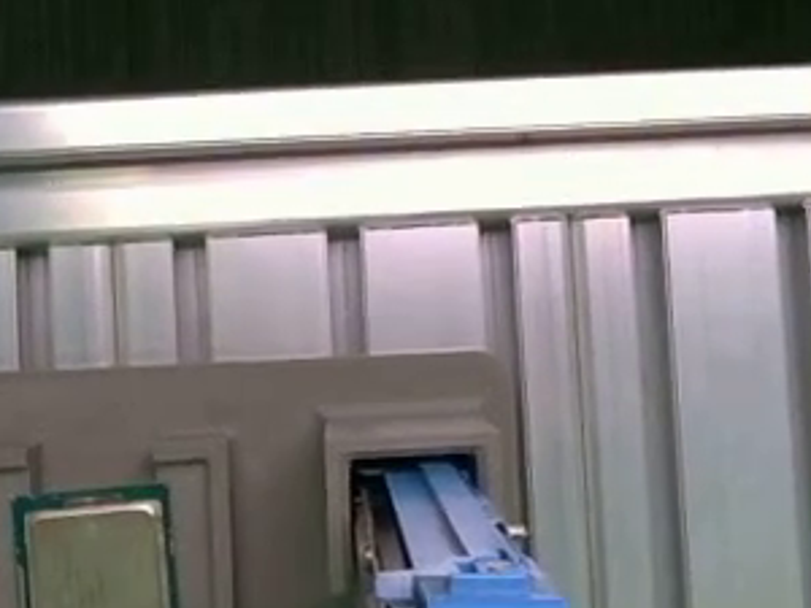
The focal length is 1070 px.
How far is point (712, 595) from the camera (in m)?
0.276
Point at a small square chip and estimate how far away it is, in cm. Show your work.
Position in the image: (93, 547)
Edges: (19, 577), (170, 564)
Size in pixels = √((170 − 19)² + (577 − 564)²) = 152 px
Physical size ≈ 3.5 cm
Distance from the camera = focal length × physical size ÷ size in pixels = 1070 × 3.5 ÷ 152 = 24.6 cm
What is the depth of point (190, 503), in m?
0.253
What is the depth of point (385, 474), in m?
0.232
